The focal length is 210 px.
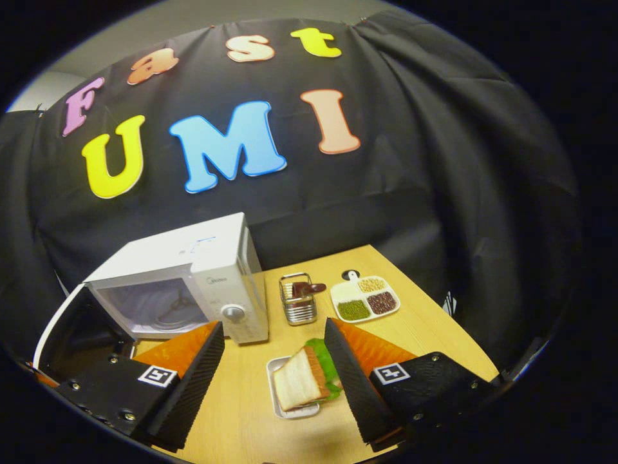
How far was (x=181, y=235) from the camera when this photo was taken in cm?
46.3

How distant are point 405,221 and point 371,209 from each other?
0.589 ft

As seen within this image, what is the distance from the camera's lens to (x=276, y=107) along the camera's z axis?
57.8 cm

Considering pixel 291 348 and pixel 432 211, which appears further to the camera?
pixel 432 211

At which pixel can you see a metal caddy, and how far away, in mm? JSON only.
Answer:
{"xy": [297, 303], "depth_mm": 437}

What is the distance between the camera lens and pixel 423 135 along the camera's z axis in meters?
0.657

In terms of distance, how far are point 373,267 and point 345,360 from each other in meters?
0.565

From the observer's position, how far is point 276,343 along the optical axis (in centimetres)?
39.3

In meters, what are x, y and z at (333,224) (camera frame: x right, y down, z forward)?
(0.087, -0.030, 0.732)

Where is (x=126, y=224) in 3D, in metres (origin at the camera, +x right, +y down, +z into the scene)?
(-0.642, -0.035, 0.520)

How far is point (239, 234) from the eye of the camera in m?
0.414

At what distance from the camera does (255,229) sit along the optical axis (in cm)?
66.6

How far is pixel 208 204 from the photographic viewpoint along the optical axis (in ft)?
1.981

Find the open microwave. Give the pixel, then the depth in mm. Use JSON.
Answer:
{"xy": [188, 284], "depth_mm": 319}

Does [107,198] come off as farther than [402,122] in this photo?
No

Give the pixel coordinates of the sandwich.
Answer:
[301, 383]

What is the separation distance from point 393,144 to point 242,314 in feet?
2.659

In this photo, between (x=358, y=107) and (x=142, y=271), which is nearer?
(x=142, y=271)

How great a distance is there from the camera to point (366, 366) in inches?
3.16

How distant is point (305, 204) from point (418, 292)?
1.546ft
